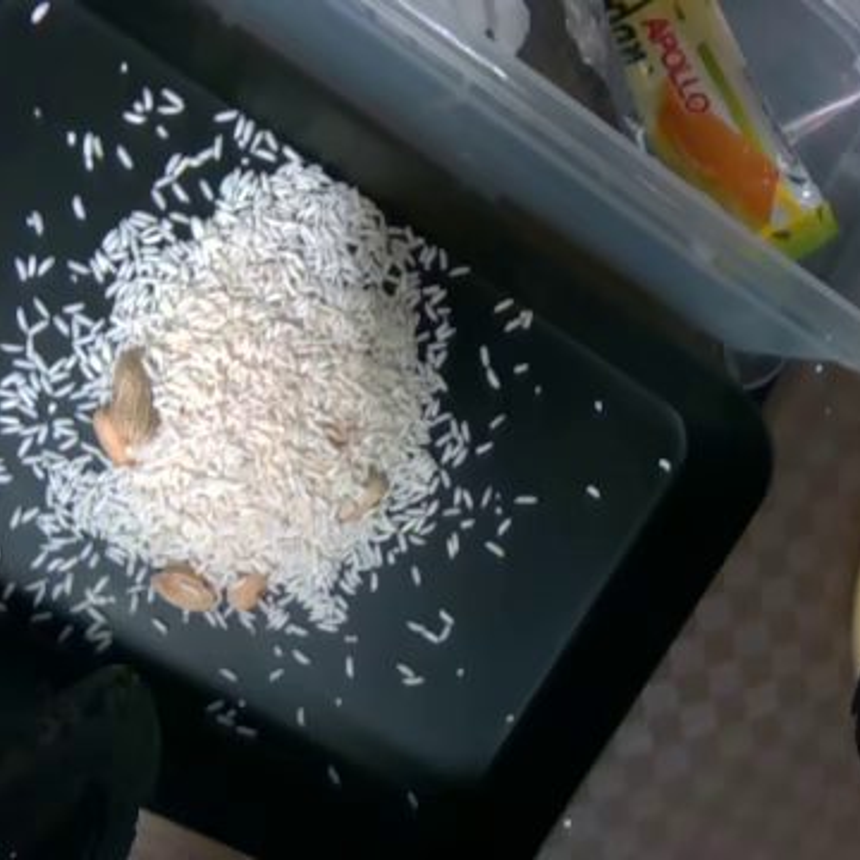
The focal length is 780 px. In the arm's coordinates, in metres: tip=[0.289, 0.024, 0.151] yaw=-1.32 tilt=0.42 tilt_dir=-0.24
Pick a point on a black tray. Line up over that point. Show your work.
Black tray: pixel (481, 741)
Spot straight below the gripper: (395, 494)
Offset right in the picture ≈ 0.029 m
Offset up in the picture ≈ -0.087 m
Picture right, in the arm's axes = (cos(yaw), sin(yaw)) = (cos(-1.32), sin(-1.32)) = (0.248, -0.969)
Picture up, in the arm's axes = (-sin(yaw), cos(yaw)) = (0.969, 0.248)
Move = offset right × picture right + offset up × picture up = 0.029 × (0.248, -0.969) + (-0.087) × (0.969, 0.248) = (-0.077, -0.050) m
New position = tip + move = (0.289, 0.024) + (-0.077, -0.050) = (0.212, -0.026) m
Length of the move = √((-0.077)² + (-0.050)²) = 0.092 m
Lined up before moving (within 0.02 m)? 0.092 ≥ 0.02, so no
